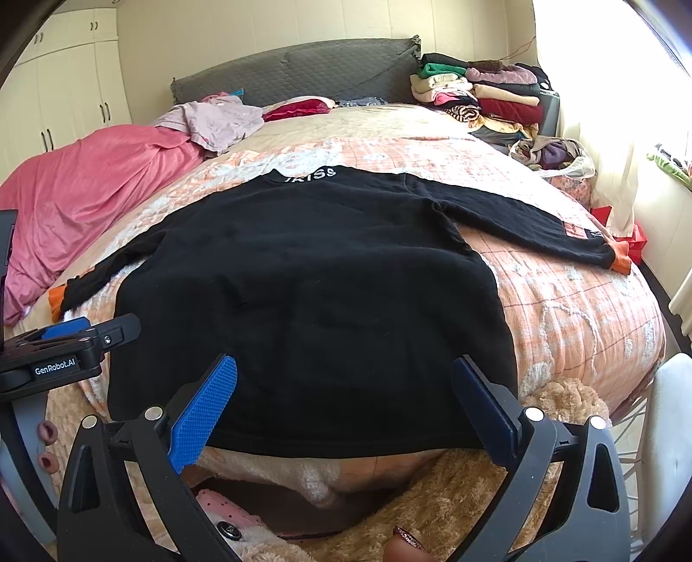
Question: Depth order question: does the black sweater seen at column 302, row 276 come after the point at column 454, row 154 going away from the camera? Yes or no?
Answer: no

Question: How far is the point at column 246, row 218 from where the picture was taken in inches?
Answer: 14.3 inches

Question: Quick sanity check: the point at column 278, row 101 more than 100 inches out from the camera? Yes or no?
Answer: no

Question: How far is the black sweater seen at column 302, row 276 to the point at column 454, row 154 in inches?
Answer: 21.7 inches

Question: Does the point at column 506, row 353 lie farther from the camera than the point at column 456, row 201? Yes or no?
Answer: no

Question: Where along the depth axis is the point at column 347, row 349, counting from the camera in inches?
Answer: 8.2 inches

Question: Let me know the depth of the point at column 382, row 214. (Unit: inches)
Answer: 13.1 inches

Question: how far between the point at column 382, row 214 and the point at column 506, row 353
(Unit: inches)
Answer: 8.9 inches

